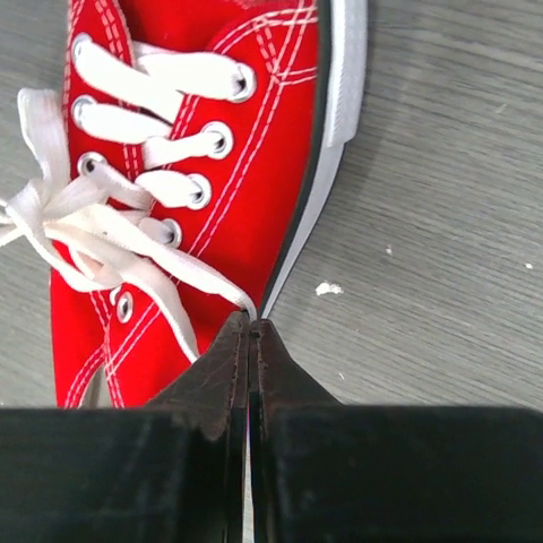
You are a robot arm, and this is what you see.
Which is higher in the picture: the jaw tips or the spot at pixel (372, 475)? the jaw tips
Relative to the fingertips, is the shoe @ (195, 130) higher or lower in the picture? higher
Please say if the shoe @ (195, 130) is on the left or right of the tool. left
